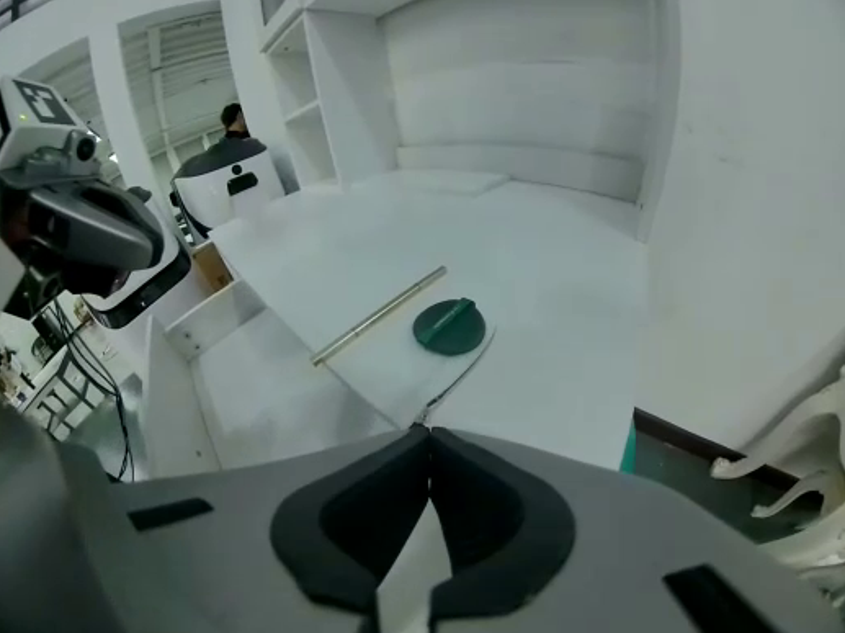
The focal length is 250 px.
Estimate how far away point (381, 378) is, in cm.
16.4
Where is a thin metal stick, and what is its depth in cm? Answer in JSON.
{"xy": [399, 300], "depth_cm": 22.5}
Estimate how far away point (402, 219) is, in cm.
39.0
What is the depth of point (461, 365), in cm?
16.7
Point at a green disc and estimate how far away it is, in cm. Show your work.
Location: (450, 329)
Edges: (416, 336), (482, 320)
Span in the image = √((482 − 416)² + (336 − 320)²) = 68 px
Real span ≈ 5.2 cm
Depth = focal length × real span ÷ span in the image = 250 × 5.2 ÷ 68 = 19.1 cm
